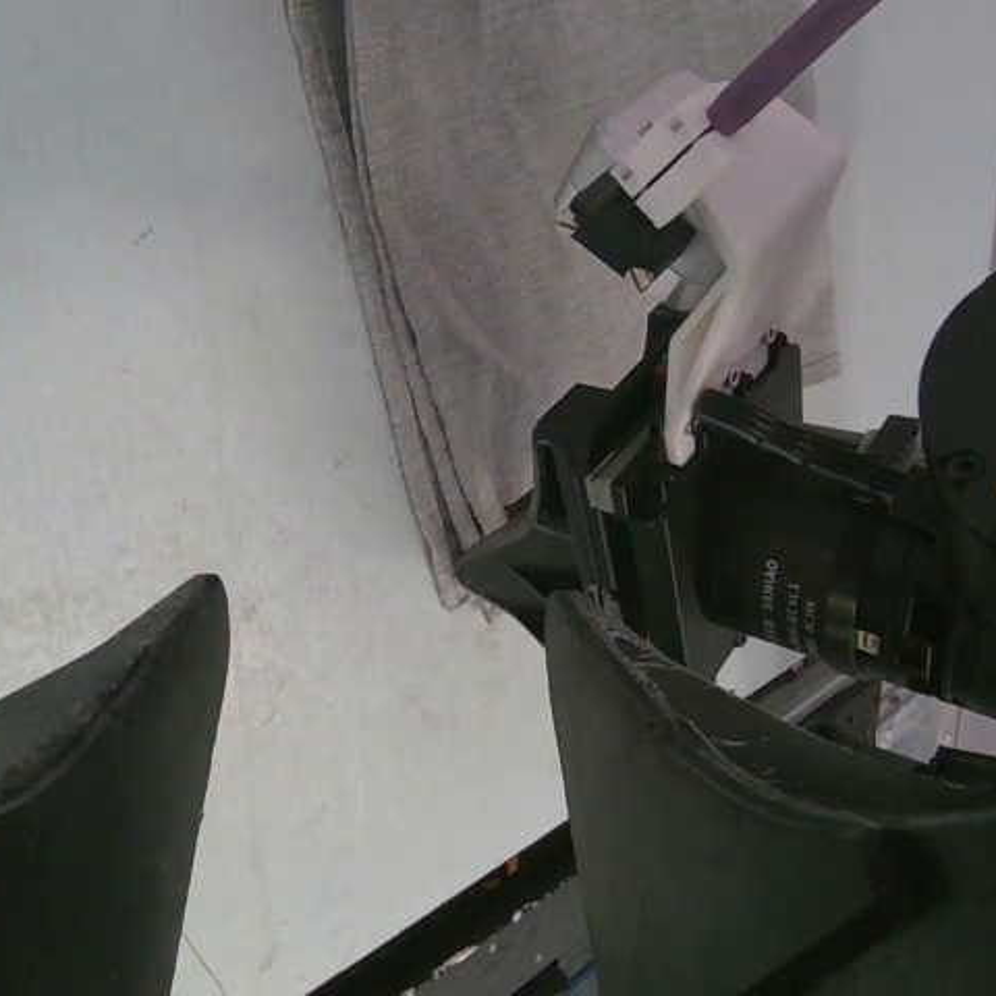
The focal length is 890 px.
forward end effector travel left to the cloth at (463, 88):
0.210 metres
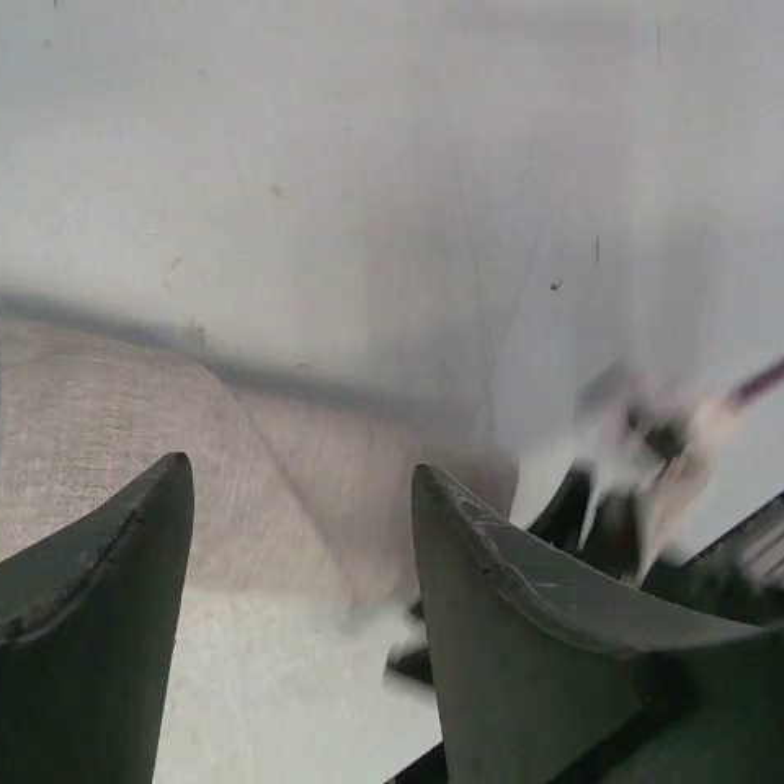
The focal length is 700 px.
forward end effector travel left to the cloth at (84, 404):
0.073 metres
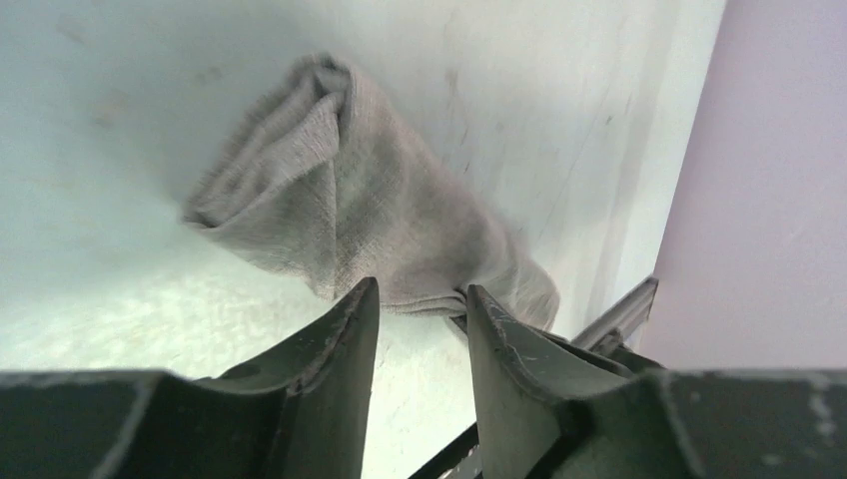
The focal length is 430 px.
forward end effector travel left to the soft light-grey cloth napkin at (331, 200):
0.046 metres
